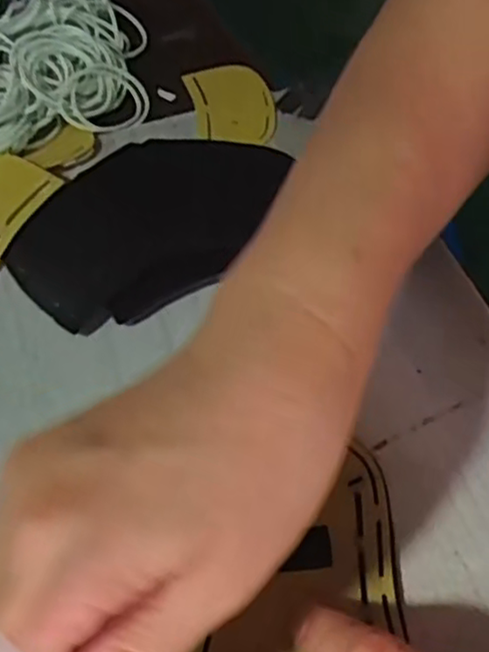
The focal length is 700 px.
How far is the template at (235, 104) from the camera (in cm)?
37.5
